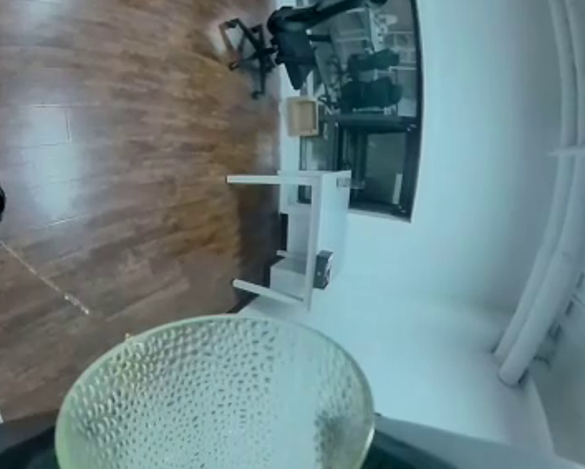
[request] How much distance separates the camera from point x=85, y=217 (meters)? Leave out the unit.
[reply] 0.823
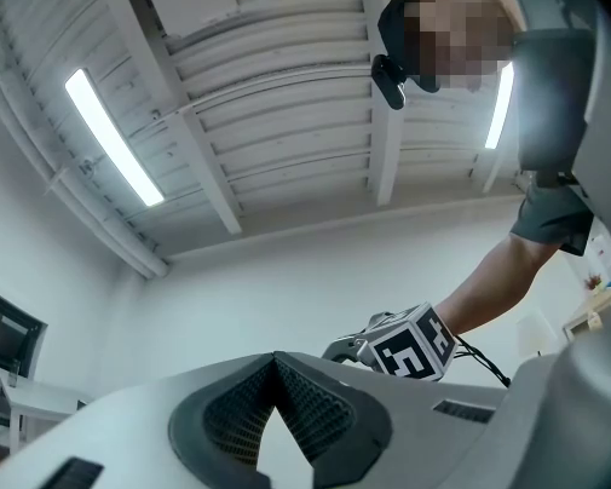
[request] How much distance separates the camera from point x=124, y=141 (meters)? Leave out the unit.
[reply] 0.682
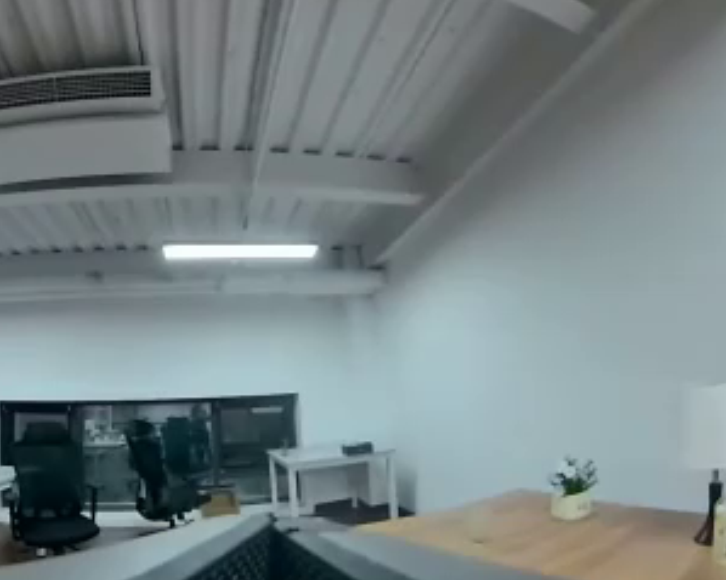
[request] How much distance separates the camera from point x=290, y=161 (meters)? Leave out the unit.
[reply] 2.275
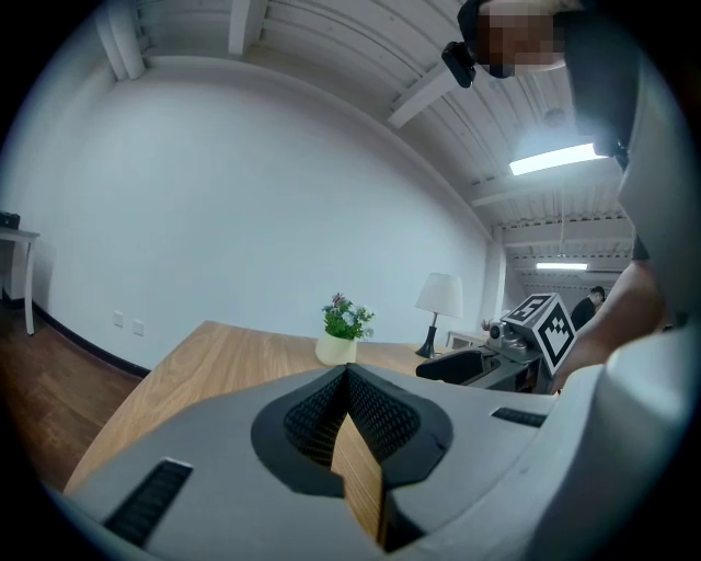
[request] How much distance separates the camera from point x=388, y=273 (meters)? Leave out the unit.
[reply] 1.346
